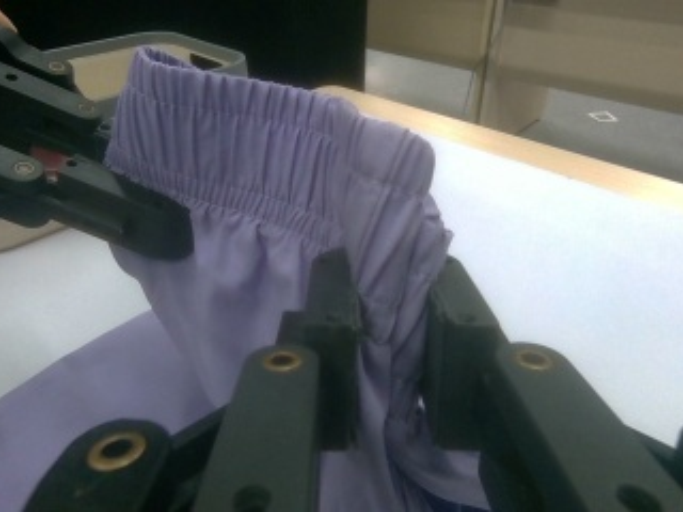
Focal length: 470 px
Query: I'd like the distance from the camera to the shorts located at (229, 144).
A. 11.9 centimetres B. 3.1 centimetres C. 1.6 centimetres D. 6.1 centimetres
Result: A
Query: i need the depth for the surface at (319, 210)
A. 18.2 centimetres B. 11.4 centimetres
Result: B
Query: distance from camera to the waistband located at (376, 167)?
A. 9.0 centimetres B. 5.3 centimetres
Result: A
